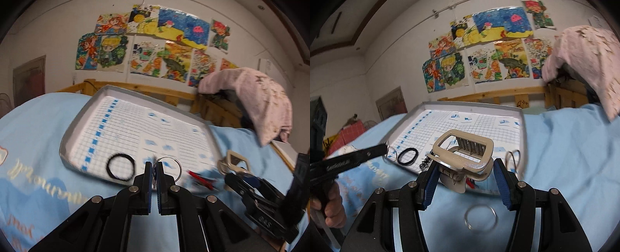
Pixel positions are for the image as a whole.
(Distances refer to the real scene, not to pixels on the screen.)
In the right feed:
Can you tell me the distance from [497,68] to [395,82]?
4.586ft

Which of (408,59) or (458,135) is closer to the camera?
(458,135)

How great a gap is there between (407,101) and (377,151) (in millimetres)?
1547

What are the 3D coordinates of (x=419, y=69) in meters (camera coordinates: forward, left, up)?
(1.193, 0.543, 0.720)

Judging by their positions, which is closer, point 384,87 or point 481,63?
point 481,63

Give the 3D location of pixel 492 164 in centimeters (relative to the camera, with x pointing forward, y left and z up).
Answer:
(10.9, -2.5, -3.1)

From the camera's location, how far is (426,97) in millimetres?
1326

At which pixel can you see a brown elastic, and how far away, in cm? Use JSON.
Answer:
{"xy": [513, 156], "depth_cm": 21.9}

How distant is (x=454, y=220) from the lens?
0.427ft

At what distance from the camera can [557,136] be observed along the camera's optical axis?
0.201m

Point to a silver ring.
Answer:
(480, 217)

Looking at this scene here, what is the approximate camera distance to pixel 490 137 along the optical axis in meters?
0.275

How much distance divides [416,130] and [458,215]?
0.879ft

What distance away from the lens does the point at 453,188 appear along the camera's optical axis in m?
0.110

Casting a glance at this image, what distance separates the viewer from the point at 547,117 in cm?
28.1

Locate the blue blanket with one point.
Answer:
(571, 154)

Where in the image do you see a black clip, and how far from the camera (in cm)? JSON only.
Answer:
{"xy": [425, 163], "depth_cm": 23.3}

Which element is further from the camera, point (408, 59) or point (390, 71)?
point (390, 71)

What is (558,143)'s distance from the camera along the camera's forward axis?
0.618 feet

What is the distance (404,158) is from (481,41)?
109.5 centimetres

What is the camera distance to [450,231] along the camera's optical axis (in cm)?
11.3
